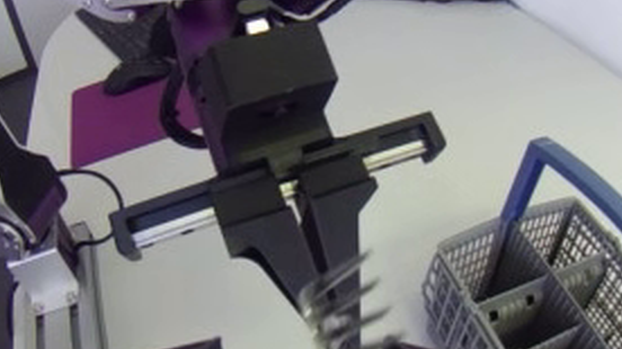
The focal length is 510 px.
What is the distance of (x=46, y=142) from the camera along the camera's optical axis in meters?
0.753

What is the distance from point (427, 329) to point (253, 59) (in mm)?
361

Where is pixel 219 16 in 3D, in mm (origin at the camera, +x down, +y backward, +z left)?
(-78, -240, 44)

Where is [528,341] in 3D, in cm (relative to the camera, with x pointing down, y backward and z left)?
(14.2, -40.1, -19.0)

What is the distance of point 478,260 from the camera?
0.422 meters

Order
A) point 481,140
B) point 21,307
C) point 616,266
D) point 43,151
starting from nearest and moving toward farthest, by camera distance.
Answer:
point 616,266, point 21,307, point 481,140, point 43,151

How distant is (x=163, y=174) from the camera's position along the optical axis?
2.187ft

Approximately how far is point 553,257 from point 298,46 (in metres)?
0.379

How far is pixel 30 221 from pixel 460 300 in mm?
374

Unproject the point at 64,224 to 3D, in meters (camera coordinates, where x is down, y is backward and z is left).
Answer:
(0.049, -0.496, 0.261)

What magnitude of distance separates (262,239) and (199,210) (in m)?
0.034

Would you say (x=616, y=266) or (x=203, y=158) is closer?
(x=616, y=266)

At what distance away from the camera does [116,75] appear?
0.833 meters

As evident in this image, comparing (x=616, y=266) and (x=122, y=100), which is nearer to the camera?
(x=616, y=266)

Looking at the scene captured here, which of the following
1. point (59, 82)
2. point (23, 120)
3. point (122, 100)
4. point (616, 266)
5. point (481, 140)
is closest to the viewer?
point (616, 266)

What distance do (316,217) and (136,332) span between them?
0.350 meters

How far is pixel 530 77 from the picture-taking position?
0.791 m

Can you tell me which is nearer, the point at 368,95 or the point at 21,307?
the point at 21,307

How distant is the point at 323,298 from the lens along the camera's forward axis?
208 millimetres

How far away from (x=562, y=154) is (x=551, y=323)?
0.465ft

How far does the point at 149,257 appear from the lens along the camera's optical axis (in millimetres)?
556

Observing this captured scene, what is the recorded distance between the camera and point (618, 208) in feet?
0.880

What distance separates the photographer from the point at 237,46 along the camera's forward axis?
179 mm
